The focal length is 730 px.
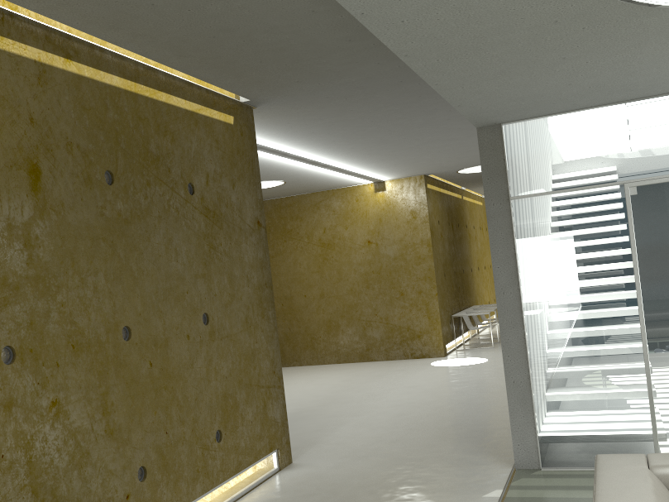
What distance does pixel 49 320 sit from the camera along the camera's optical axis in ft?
13.0

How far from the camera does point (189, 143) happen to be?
564cm

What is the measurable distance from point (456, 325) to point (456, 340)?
0.30m

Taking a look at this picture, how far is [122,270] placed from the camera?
4.65 meters

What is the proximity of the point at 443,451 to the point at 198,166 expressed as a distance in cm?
330

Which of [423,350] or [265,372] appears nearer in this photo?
[265,372]

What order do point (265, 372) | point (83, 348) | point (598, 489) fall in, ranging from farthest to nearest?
point (265, 372) → point (83, 348) → point (598, 489)

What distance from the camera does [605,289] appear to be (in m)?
5.55

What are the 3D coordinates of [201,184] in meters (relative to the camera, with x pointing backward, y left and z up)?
(-5.73, 1.05, 0.52)

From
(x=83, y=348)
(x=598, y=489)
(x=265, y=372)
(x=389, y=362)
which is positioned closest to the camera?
(x=598, y=489)

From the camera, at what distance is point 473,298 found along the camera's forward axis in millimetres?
16628

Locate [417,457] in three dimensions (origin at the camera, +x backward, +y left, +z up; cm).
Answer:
(-642, -72, -181)

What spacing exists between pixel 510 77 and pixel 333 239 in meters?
9.62

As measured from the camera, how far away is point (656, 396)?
5395mm

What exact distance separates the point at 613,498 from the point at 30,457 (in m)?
2.83

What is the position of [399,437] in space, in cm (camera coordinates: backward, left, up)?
(-724, -65, -185)

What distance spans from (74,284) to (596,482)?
297cm

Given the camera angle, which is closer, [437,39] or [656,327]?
[437,39]

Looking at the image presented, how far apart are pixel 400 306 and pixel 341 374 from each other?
1.87 m

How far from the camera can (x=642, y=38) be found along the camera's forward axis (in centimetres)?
386

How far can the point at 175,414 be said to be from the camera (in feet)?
16.4

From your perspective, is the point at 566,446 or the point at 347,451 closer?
the point at 566,446

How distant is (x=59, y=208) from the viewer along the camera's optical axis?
13.7 feet
